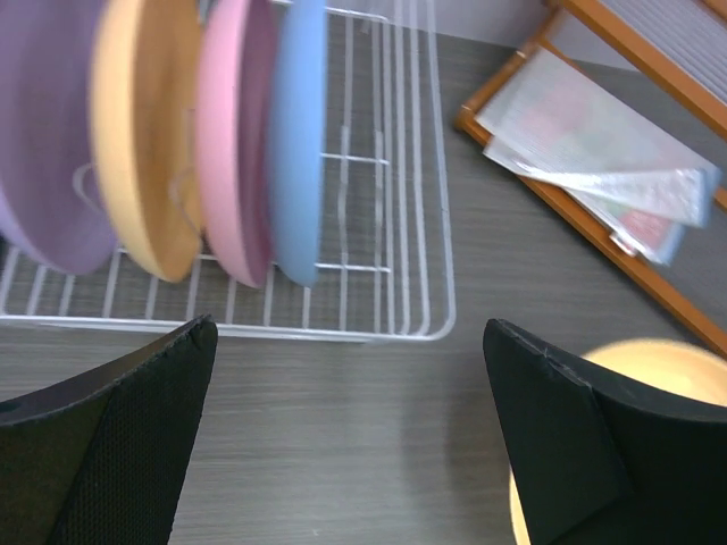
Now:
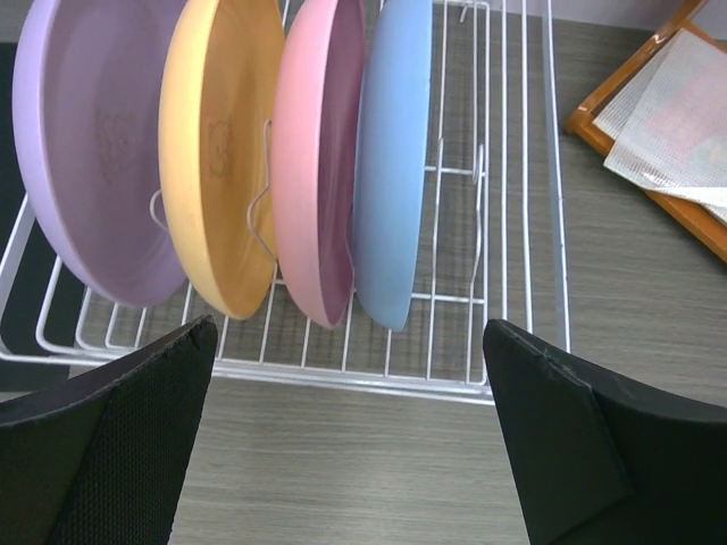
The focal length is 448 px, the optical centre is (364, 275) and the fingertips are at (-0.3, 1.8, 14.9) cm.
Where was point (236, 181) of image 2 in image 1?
[161, 159]
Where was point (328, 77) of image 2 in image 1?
[244, 75]
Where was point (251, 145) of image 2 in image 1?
[173, 131]
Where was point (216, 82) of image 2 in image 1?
[142, 70]
